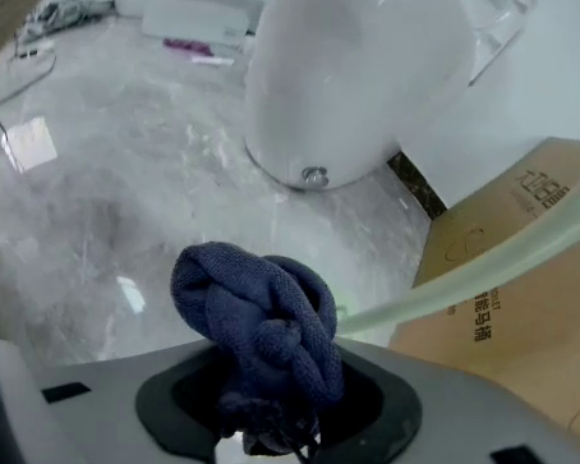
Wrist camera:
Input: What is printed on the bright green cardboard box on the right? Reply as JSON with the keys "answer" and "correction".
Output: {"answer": "Dark printed characters, including Chinese writing", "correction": "The cardboard box is brown, not bright green."}
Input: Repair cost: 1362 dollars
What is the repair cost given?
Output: The repair cost is 1362 dollars.
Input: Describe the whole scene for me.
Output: A gripper with dark jaws is holding a bunched cloth above a glossy floor. A smooth white rounded fixture stands ahead, with a cardboard box to the right and a pale tube or bar passing in front of it. A few small items lie near the far wall at the top left.
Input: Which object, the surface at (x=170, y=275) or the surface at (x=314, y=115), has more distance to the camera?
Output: the surface at (x=314, y=115)
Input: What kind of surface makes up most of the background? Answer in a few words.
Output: A shiny grey marble-look floor
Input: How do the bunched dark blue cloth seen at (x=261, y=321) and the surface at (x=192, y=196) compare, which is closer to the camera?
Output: the bunched dark blue cloth seen at (x=261, y=321)
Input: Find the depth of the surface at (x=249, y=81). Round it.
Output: 30 centimeters
